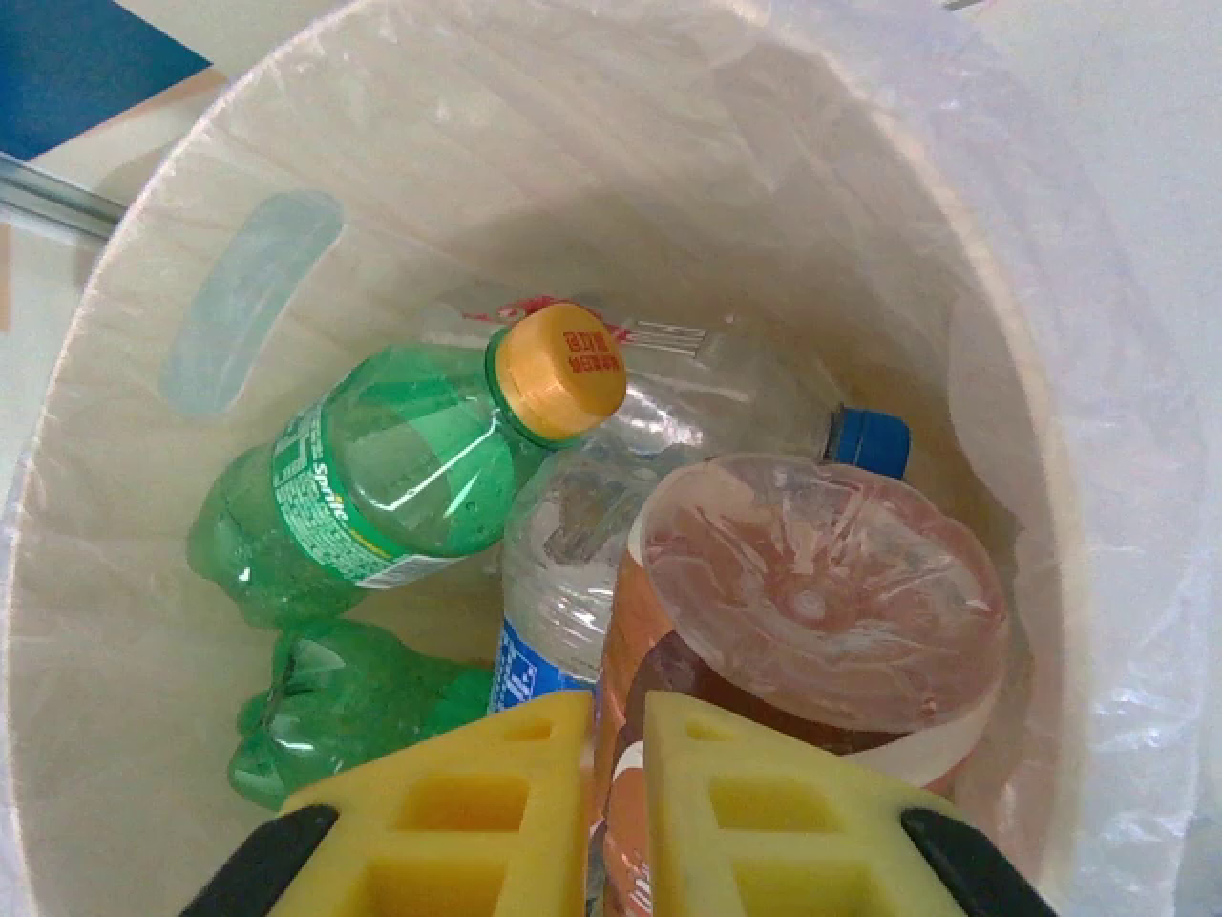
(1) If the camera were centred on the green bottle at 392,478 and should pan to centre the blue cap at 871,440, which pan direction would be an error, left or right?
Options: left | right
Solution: left
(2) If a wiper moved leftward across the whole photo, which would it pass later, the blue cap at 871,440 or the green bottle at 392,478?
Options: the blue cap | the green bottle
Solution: the green bottle
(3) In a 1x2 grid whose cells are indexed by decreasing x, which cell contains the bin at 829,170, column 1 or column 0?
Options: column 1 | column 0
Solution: column 0
